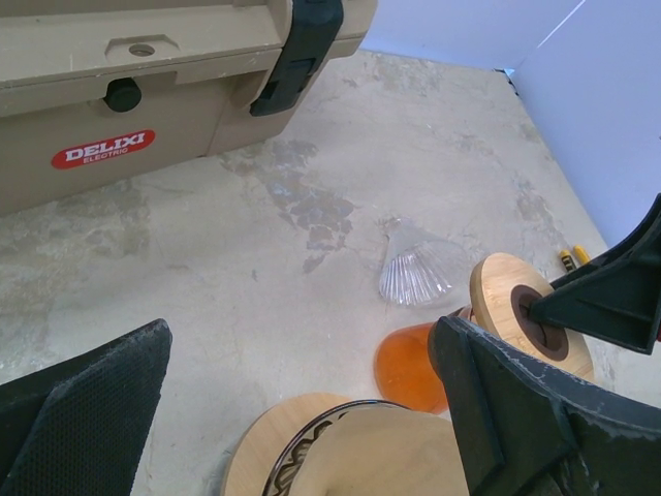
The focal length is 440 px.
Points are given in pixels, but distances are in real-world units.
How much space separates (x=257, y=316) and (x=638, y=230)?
11.92 inches

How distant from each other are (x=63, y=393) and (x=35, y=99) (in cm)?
19.8

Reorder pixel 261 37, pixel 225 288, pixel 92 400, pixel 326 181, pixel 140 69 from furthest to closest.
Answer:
1. pixel 326 181
2. pixel 225 288
3. pixel 261 37
4. pixel 140 69
5. pixel 92 400

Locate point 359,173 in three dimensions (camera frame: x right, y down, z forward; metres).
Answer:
(0.036, -0.092, 0.548)

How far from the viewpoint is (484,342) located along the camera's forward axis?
0.376 ft

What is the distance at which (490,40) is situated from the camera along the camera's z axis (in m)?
0.798

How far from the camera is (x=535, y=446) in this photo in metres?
0.081

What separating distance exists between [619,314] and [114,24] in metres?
0.360

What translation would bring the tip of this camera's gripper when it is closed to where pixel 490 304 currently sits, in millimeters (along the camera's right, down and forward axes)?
(116, 13, 154)

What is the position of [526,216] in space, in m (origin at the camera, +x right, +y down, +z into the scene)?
(0.299, -0.048, 0.673)

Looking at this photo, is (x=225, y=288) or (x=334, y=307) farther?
(x=334, y=307)

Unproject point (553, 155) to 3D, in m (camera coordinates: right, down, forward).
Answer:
(0.408, -0.169, 0.807)

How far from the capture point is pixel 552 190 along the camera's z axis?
0.745 m

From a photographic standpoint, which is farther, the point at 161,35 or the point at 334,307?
the point at 334,307

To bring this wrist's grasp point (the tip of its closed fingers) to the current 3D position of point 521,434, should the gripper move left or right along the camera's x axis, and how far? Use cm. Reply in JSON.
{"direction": "right", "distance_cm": 4.5}

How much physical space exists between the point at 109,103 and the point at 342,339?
27.8 cm

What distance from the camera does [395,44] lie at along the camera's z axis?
71.7 cm

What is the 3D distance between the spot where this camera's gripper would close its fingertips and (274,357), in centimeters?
25.5

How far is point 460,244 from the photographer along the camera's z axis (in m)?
0.574

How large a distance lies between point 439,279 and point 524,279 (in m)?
0.188

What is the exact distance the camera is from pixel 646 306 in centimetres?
28.6

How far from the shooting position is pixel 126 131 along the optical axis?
1.083ft

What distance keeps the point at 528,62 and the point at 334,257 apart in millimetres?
698

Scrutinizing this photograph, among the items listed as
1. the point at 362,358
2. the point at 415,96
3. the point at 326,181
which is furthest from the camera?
the point at 415,96

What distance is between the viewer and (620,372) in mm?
603

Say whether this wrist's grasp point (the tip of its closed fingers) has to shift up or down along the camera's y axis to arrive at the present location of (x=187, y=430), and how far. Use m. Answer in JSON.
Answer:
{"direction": "down", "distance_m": 0.112}

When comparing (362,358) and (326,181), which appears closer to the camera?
(362,358)
